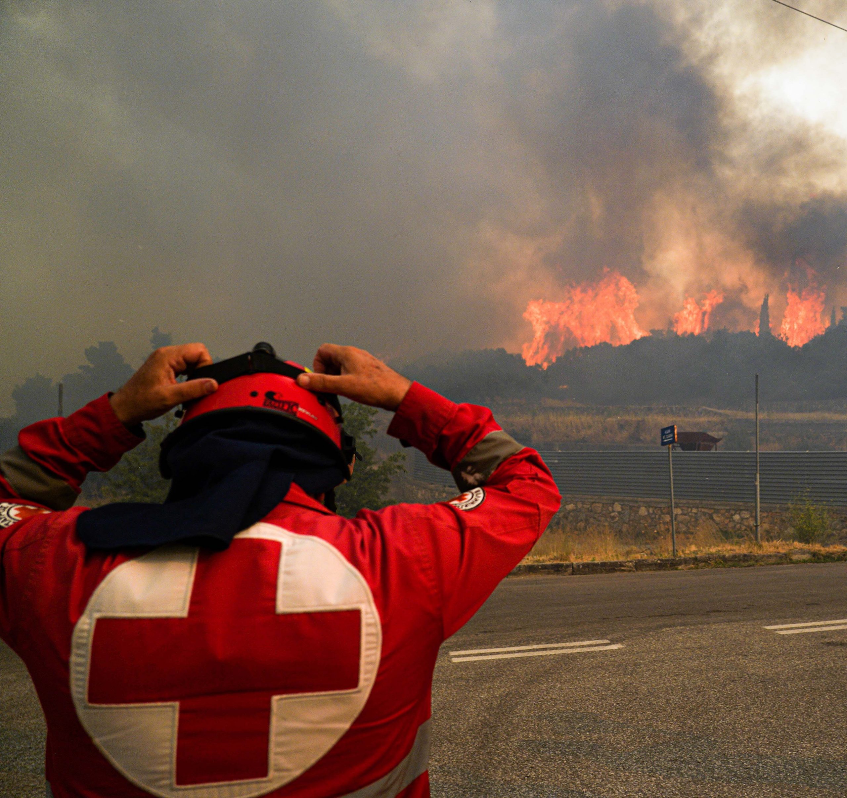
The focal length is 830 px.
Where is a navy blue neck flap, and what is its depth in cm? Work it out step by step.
Position in the image: (218, 485)
Endpoints: (81, 540), (328, 441)
Span in the image = √((328 - 81)² + (540 - 441)²) = 266 px
Physical span ≈ 36.8 cm
Depth = focal length × physical span / span in the image = 830 × 36.8 / 266 = 114.8 cm
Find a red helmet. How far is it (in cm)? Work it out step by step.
Position in the image: (270, 397)
Endpoints: (194, 369), (355, 441)
Span in the image = √((355 - 194)² + (441 - 369)²) = 176 px
Physical span ≈ 26.1 cm
Depth = focal length × physical span / span in the image = 830 × 26.1 / 176 = 123.1 cm
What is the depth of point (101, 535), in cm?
110.6
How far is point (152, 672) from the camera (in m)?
1.089
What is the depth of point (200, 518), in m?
1.092
